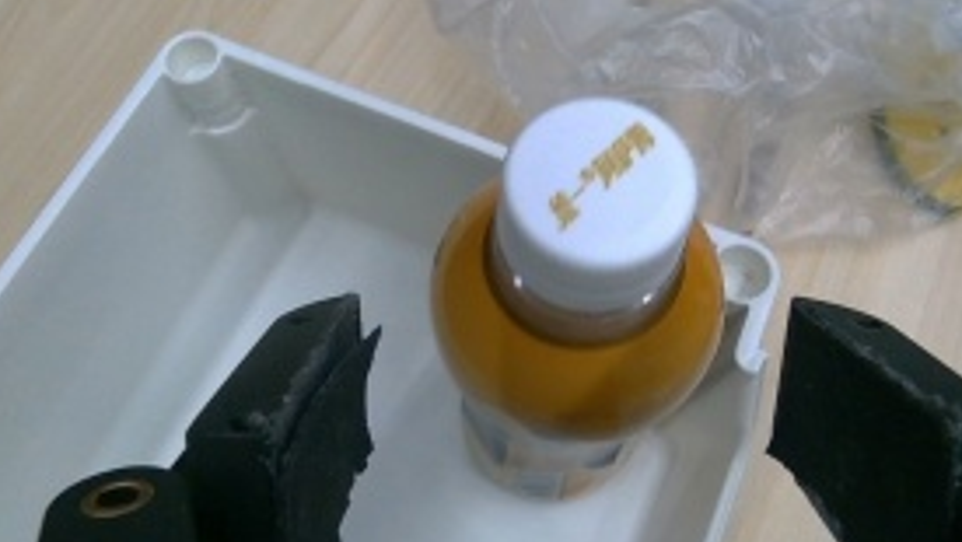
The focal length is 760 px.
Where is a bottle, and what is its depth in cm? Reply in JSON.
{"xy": [575, 284], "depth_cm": 11.5}
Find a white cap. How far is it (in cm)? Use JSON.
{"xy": [596, 208], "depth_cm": 11.1}
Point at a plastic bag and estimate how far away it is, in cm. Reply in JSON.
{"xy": [876, 33], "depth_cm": 26.3}
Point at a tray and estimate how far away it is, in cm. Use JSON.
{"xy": [264, 194], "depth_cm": 28.4}
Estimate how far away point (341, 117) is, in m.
0.232
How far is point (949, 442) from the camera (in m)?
0.070
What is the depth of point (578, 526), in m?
0.256
